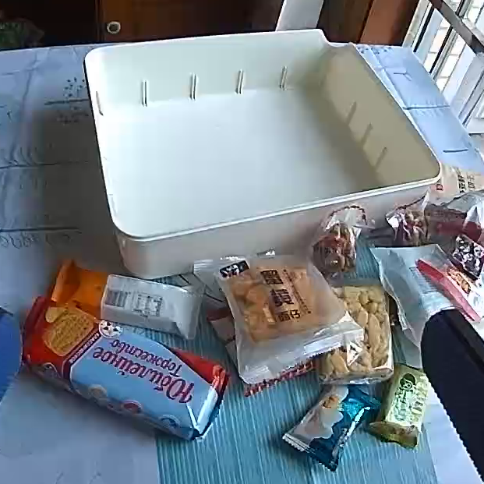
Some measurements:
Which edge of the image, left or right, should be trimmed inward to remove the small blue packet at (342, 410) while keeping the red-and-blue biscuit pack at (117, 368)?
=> right
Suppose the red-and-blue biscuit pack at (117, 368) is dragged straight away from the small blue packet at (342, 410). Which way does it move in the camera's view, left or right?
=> left
